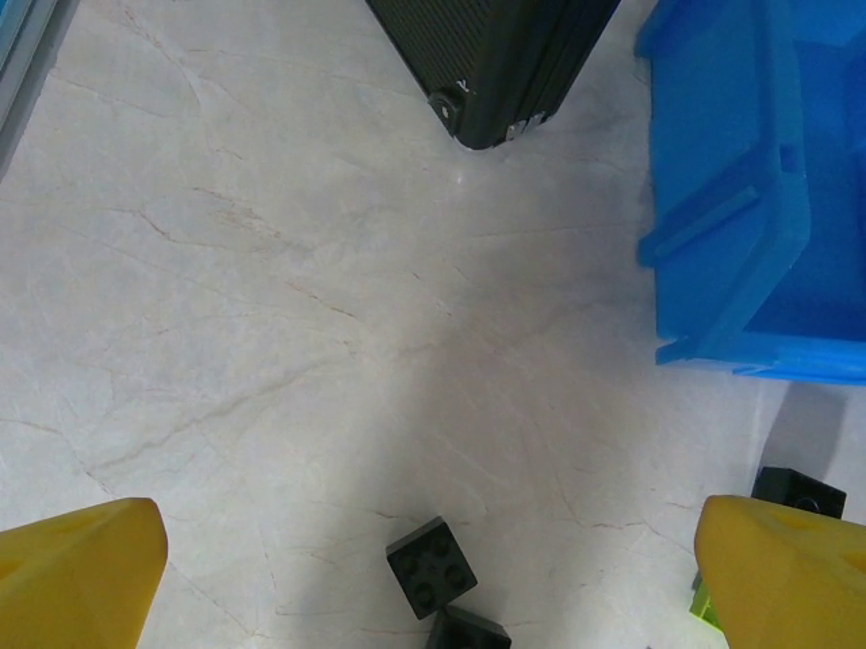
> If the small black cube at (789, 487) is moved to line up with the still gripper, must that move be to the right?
no
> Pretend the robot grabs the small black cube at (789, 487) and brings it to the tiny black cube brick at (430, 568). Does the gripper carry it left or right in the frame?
left
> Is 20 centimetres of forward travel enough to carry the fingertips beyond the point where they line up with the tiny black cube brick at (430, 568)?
yes
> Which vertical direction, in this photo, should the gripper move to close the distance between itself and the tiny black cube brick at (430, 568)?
down
